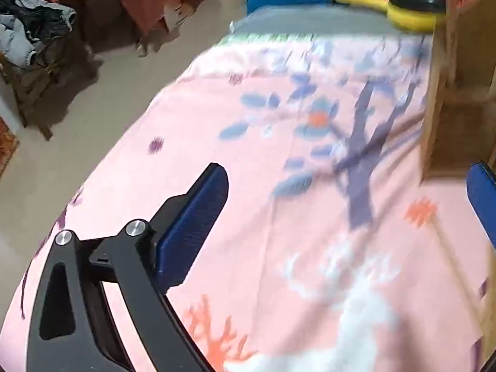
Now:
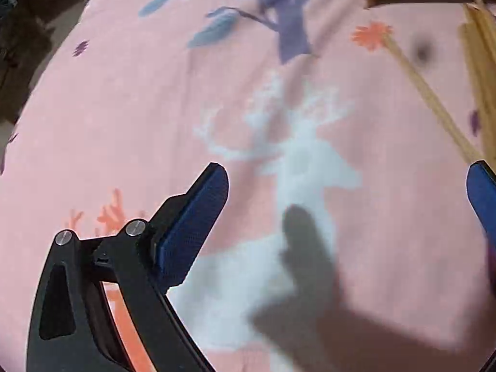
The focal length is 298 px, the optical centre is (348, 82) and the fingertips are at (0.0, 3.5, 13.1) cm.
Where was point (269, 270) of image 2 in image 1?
[329, 370]
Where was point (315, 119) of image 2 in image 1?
[372, 277]
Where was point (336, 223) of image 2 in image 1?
[377, 345]
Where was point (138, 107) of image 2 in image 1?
[225, 234]
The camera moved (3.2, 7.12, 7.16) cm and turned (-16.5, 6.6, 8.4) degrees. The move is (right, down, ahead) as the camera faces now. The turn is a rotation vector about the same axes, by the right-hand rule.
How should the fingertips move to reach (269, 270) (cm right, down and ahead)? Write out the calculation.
Same point in image 1: (329, 370)
Lens distortion: too large to triangulate
Estimated depth ≈ 12.2 cm
Right of the camera ≈ -3.9 cm
Down from the camera ≈ 9.3 cm
From the fingertips = (right, down, depth) − fingertips = (-3.9, 9.3, 12.2) − (0.0, 3.5, 13.1) = (-3.9, 5.8, -0.9) cm
Between the fingers? no
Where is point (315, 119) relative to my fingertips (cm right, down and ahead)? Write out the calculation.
Same point in image 1: (372, 277)
Lens distortion: too large to triangulate
Estimated depth ≈ 17.6 cm
Right of the camera = (x − centre x) × depth / focal length = (315 − 348) × 17.6 / 298 = -1.9 cm
Down from the camera = (y − centre y) × depth / focal length = (119 − 82) × 17.6 / 298 = 2.2 cm
From the fingertips = (right, down, depth) − fingertips = (-1.9, 2.2, 17.6) − (0.0, 3.5, 13.1) = (-1.9, -1.3, 4.5) cm
Between the fingers? no
